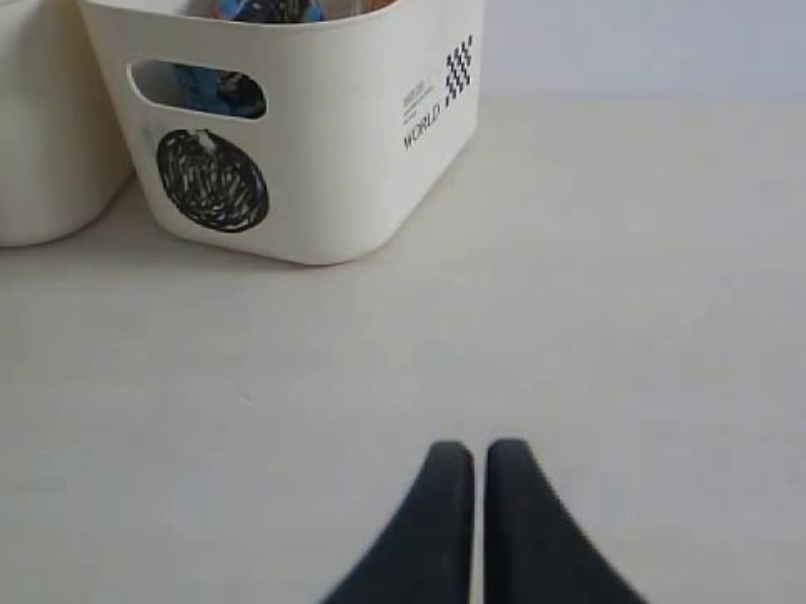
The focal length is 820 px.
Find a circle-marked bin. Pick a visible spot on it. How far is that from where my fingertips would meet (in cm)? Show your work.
Where the fingertips would meet: pixel (486, 495), depth ~ 12.0 cm
Circle-marked bin: pixel (313, 183), depth ~ 42.9 cm
Ahead = object depth - fingertip depth = 42.9 - 12.0 = 30.9 cm
Right of the fingertips ~ -9.2 cm
Down from the fingertips ~ -8.1 cm
Straight-line distance = sqrt(ahead**2 + right**2 + down**2) = sqrt(30.9**2 + (-9.2)**2 + (-8.1)**2) = 33.2 cm
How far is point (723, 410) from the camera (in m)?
0.378
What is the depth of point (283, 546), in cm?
31.7
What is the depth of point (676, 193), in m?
0.540
